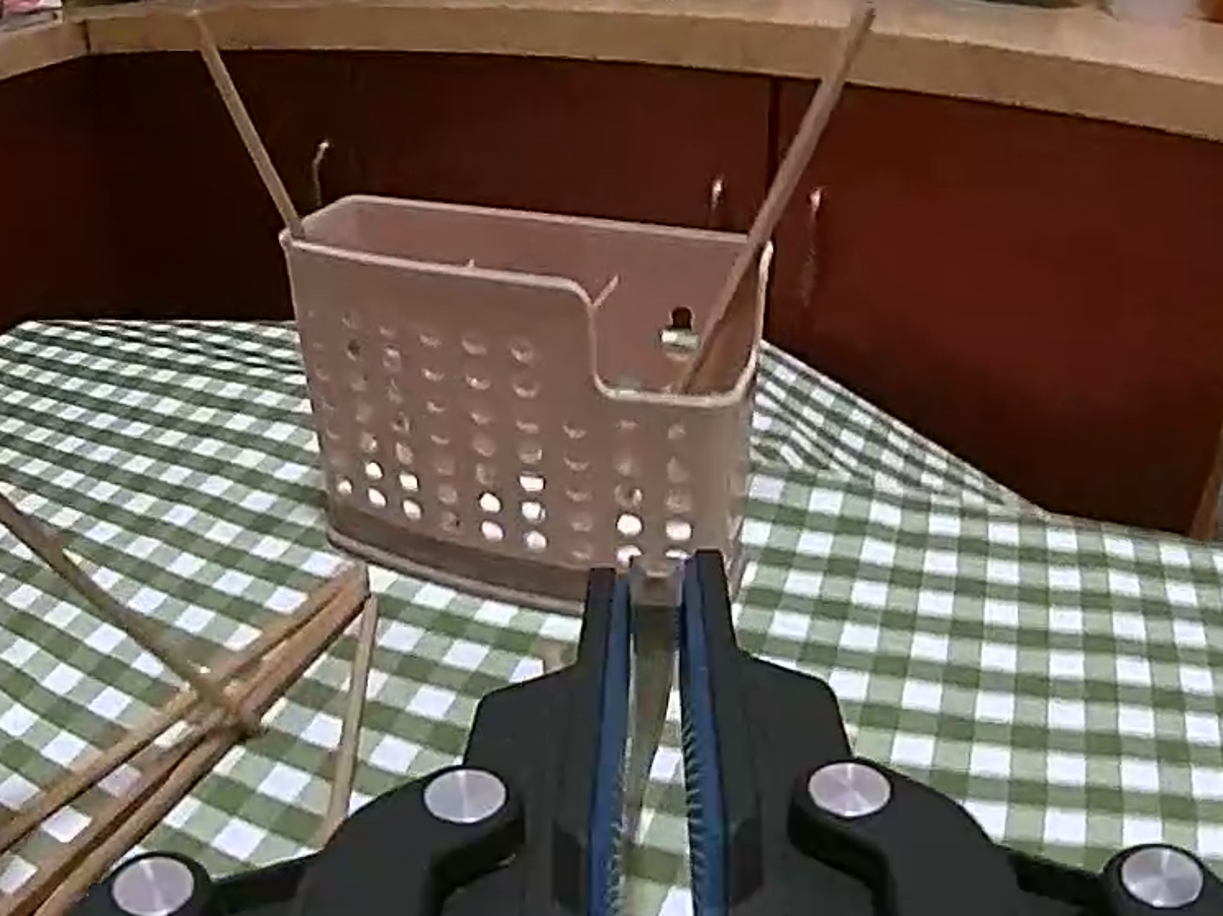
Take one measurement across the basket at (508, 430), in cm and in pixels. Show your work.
True size ≈ 15.7 cm
Edges: (491, 591), (532, 214)
Size in pixels = √((532 − 491)² + (591 − 214)²) = 379 px
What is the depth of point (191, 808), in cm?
29.8
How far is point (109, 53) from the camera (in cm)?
90.1
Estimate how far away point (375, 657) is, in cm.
37.6
